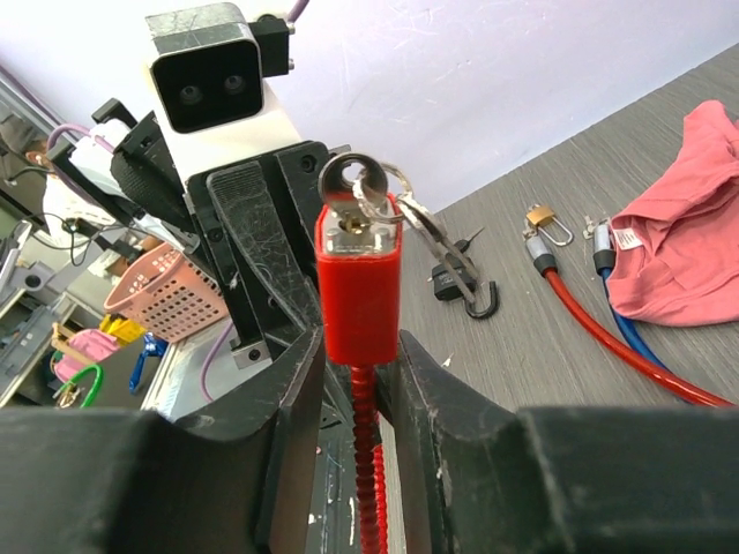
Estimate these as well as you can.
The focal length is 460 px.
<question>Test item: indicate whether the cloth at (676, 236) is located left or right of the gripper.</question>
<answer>Going by the photo, right.</answer>
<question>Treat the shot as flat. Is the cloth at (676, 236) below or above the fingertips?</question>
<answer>In the shot, the cloth at (676, 236) is above the fingertips.</answer>
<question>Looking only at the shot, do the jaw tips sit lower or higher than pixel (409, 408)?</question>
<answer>The jaw tips are higher in the shot.</answer>
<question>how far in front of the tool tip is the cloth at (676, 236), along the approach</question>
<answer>24.7 cm ahead.</answer>
